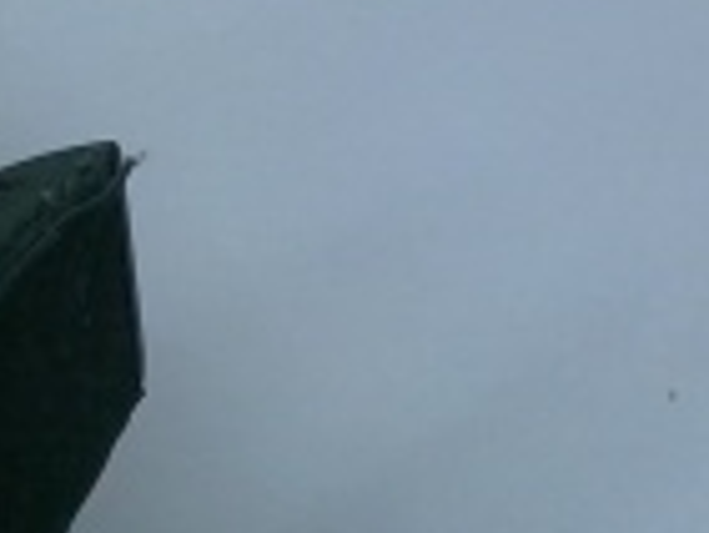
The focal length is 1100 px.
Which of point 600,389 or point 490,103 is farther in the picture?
point 490,103

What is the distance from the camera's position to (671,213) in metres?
0.305

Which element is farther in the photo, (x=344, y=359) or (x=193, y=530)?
(x=344, y=359)

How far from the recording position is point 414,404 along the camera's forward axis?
0.892 ft

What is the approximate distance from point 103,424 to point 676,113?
273mm

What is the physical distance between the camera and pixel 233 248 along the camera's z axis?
1.008ft

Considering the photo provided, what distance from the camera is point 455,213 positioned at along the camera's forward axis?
0.310 meters

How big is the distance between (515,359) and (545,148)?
0.077 metres

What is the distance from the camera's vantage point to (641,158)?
31.9 centimetres

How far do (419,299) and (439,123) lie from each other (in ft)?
0.220

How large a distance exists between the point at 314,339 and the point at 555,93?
116mm

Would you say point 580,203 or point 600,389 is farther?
point 580,203

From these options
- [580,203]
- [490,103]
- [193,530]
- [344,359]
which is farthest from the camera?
[490,103]

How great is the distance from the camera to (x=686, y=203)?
0.307m

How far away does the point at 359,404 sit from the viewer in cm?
27.3

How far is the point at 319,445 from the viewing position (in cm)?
26.7

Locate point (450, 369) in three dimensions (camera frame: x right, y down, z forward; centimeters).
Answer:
(2.5, 2.5, 27.7)

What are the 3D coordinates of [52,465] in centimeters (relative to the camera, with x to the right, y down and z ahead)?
(-2.2, 1.4, 8.5)

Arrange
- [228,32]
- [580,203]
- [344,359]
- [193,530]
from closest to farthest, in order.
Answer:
[193,530], [344,359], [580,203], [228,32]

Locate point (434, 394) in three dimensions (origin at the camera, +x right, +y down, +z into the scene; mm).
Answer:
(21, 31, 273)

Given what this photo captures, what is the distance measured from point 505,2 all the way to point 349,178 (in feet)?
0.321

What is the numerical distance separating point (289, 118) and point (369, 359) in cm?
9.3

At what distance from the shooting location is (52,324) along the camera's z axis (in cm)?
8.4
